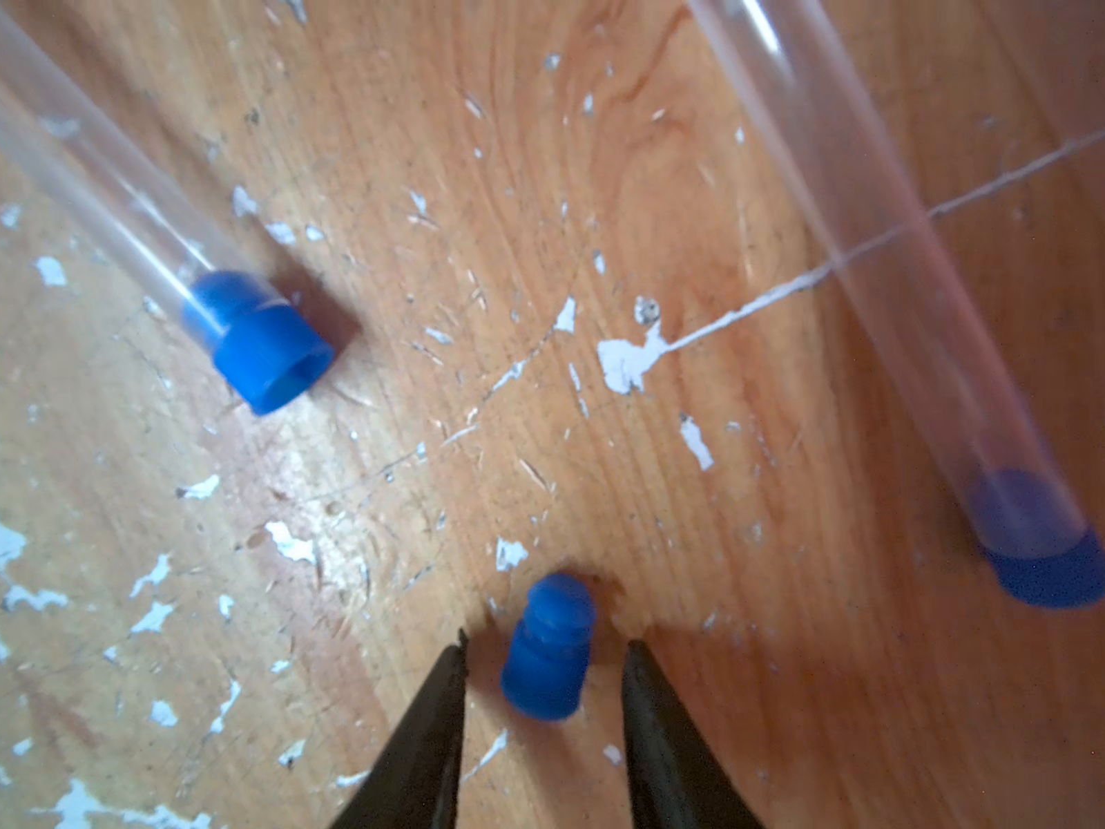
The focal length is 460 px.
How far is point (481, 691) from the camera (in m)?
0.102
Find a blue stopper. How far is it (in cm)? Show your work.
Pixel: (548, 658)
Endpoints: (513, 637), (590, 656)
Size in pixels = √((590 - 513)² + (656 - 637)²) = 79 px
Actual size ≈ 1.5 cm
Distance = focal length · actual size / size in pixels = 460 · 1.5 / 79 = 8.7 cm
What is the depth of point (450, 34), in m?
0.080
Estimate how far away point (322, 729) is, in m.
0.104
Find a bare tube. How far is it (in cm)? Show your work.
Pixel: (783, 56)
Endpoints: (860, 318), (954, 267)
Size in pixels = √((954 - 860)² + (318 - 267)²) = 107 px
Actual size ≈ 1.9 cm
Distance = focal length · actual size / size in pixels = 460 · 1.9 / 107 = 8.2 cm
